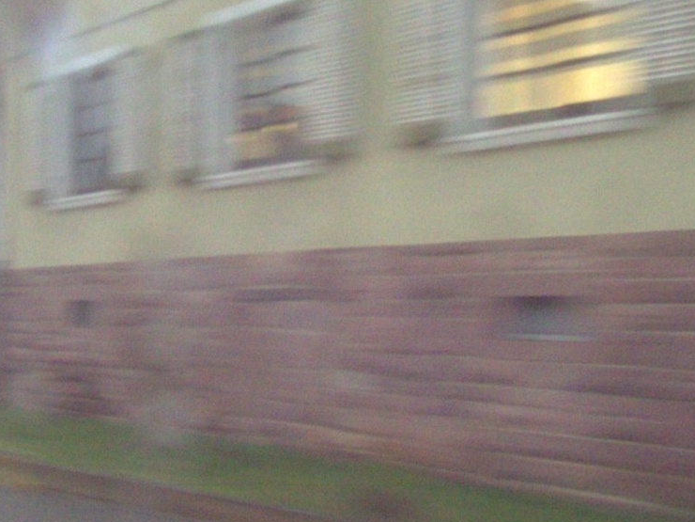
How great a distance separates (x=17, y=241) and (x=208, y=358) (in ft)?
13.7

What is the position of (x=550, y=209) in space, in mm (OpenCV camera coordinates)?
(1466, -366, 7161)

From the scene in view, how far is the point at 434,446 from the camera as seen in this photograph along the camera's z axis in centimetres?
769

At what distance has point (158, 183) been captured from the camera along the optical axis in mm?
10146

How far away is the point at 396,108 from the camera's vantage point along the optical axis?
8.11m

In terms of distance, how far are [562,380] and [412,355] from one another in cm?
132

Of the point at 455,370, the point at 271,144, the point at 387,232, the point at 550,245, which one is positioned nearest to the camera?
the point at 550,245

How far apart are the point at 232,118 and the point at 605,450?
5014mm

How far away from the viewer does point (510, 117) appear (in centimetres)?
741

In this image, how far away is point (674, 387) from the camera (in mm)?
6482

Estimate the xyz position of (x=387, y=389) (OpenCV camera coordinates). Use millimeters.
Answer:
(321, 1056, 8003)

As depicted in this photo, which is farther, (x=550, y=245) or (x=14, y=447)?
(x=14, y=447)

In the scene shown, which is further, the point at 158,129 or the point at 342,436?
the point at 158,129

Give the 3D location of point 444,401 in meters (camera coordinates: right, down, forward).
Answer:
(0.76, 1.10, 7.65)

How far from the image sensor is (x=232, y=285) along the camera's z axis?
30.5 ft

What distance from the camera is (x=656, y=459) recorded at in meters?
6.55

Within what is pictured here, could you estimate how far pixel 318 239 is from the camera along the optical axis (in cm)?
863

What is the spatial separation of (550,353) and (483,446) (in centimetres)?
91

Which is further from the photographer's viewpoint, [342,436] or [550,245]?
[342,436]

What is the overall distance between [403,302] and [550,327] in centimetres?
125

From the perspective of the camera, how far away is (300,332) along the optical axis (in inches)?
342

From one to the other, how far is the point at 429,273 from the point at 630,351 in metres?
1.74

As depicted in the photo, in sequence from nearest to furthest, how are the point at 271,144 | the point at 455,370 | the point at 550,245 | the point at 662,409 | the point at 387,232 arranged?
1. the point at 662,409
2. the point at 550,245
3. the point at 455,370
4. the point at 387,232
5. the point at 271,144
